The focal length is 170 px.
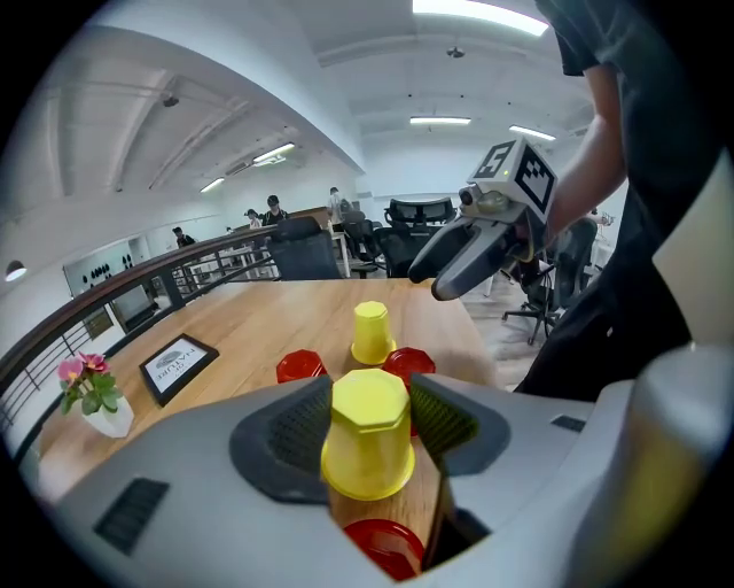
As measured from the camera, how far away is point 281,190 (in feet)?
13.743

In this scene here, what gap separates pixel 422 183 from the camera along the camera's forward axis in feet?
12.240

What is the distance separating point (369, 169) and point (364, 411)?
4.879m

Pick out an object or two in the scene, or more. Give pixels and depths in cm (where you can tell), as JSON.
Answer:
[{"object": "yellow plastic cup", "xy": [367, 442], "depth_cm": 9.1}, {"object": "red plastic cup", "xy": [384, 549]}]

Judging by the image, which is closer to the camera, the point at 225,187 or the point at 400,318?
the point at 400,318

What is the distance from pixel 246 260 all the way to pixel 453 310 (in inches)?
139.42

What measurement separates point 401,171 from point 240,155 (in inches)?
162.26

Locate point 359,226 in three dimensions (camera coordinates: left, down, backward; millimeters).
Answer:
(111, -914, -2331)

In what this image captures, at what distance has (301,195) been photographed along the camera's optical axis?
4.267 meters

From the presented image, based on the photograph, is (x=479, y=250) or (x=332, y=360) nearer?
(x=479, y=250)

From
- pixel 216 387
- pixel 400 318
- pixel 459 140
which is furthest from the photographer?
pixel 459 140

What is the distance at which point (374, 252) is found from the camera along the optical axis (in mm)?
2663

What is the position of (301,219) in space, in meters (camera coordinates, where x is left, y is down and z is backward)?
(0.513, -0.559, -1.236)

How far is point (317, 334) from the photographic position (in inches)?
12.92

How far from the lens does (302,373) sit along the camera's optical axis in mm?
149

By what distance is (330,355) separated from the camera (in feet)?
0.903

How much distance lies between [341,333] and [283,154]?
17.006ft

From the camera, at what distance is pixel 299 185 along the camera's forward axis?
13.568 feet
